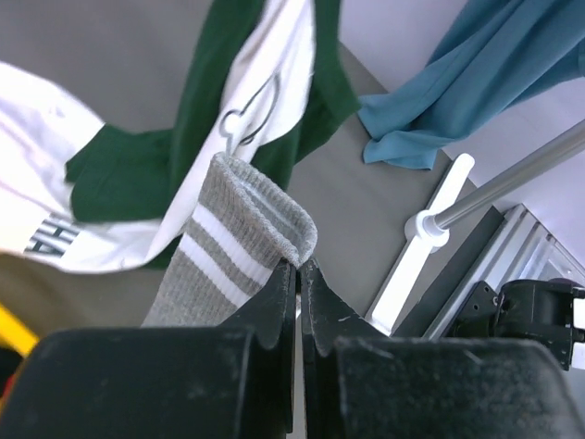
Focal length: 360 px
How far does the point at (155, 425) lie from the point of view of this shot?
About 29 mm
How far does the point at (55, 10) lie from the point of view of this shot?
About 457 mm
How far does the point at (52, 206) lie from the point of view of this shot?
About 317 mm
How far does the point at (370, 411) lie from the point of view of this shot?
About 30 mm
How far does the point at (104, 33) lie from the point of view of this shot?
About 469 mm
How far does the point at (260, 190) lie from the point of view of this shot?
About 154 mm
